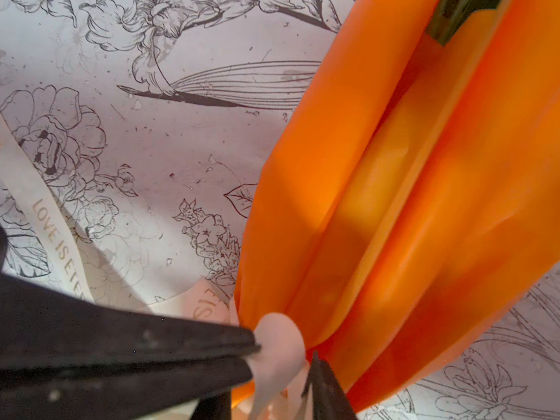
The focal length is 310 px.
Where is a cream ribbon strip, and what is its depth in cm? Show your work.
Location: (22, 179)
Edge pixels: (4, 183), (32, 165)
Size in pixels = √((32 - 4)² + (183 - 165)²) = 33 px
True size ≈ 2.5 cm
Distance = focal length · true size / size in pixels = 310 · 2.5 / 33 = 23.5 cm
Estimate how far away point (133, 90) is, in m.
0.230
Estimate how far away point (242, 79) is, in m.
0.220
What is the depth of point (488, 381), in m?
0.168
